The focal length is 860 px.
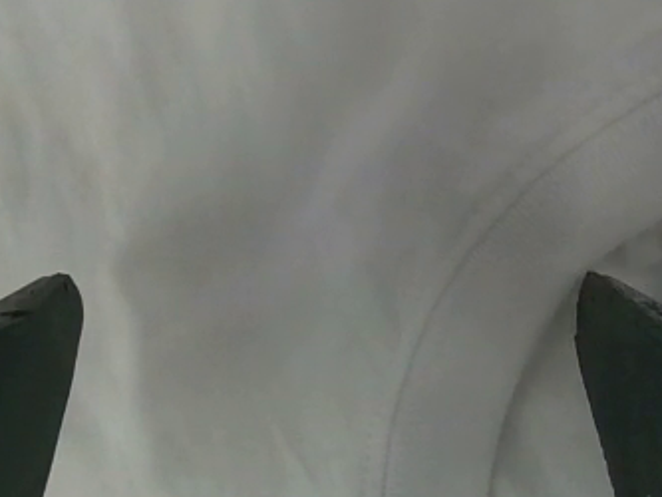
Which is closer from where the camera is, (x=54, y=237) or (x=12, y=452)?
(x=12, y=452)

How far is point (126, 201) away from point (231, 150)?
24mm

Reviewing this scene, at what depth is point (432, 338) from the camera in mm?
160

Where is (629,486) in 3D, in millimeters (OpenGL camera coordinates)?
(43, -34, -126)

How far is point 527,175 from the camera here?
154mm

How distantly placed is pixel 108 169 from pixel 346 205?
4.9cm

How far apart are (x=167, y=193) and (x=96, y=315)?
0.029 m

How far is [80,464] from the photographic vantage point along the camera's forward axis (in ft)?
0.584

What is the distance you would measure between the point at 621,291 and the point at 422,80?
5.2 centimetres

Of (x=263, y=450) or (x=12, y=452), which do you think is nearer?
(x=12, y=452)

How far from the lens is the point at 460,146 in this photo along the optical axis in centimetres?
15.6

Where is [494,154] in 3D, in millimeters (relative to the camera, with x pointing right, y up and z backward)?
(30, 17, -155)

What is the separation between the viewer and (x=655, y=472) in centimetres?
11.6

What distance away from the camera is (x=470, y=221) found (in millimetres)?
157

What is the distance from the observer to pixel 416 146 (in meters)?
0.157

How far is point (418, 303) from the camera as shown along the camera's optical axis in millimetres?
160

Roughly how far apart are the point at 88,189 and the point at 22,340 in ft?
0.182

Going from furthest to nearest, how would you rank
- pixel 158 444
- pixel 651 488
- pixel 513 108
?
pixel 158 444, pixel 513 108, pixel 651 488

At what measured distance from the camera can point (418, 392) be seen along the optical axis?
161 mm

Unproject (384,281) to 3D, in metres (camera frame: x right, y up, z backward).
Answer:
(0.010, -0.006, -0.161)

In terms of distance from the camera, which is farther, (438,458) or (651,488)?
(438,458)

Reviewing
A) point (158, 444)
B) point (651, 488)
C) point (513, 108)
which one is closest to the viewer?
point (651, 488)
